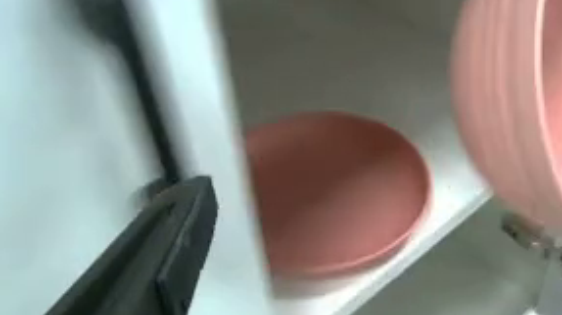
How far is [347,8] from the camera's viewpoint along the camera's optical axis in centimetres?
70.1

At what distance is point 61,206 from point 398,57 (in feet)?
1.55

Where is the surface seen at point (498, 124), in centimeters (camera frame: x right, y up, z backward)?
(8.4, 1.3, -24.3)

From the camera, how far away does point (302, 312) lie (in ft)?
1.35

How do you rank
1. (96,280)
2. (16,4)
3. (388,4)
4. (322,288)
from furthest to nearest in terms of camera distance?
(388,4) > (322,288) > (16,4) > (96,280)

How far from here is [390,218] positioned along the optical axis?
0.46 meters

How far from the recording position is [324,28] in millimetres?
674

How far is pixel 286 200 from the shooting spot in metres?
0.47

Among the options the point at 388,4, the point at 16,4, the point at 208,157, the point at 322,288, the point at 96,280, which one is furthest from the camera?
the point at 388,4

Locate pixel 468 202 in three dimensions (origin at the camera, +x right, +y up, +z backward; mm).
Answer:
(145, -34, -482)

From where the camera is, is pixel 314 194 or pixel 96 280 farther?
pixel 314 194

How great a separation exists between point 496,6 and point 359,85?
35.8cm

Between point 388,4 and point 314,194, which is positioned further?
point 388,4

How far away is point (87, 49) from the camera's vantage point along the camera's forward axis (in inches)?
7.56

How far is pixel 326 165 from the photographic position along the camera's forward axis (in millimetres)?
495

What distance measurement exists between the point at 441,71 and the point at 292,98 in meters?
0.15

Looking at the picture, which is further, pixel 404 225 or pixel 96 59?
pixel 404 225

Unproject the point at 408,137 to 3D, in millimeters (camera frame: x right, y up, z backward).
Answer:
(108, 16, -539)

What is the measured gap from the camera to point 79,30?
7.41 inches

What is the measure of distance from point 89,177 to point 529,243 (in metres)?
0.56

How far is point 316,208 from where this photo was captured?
0.46 meters

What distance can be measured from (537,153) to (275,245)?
0.24 metres

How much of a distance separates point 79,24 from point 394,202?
315 mm
